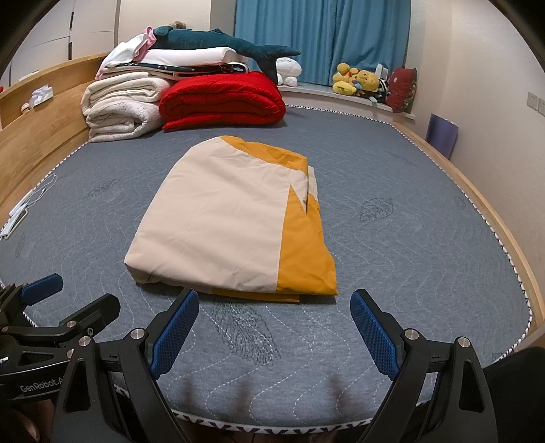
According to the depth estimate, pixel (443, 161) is 72.1 cm from the camera.
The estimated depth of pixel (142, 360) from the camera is 5.9 cm.
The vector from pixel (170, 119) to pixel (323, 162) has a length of 73.0 cm.
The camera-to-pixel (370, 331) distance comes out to 8.8 cm.
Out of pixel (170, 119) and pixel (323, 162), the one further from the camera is pixel (170, 119).
